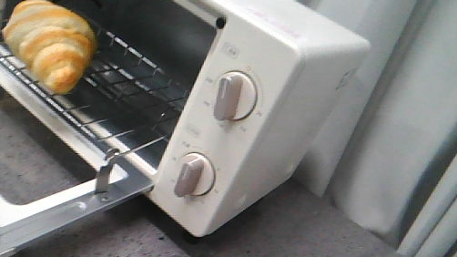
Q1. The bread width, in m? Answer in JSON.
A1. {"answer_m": 0.087}

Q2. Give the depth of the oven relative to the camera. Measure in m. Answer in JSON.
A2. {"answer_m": 0.358}

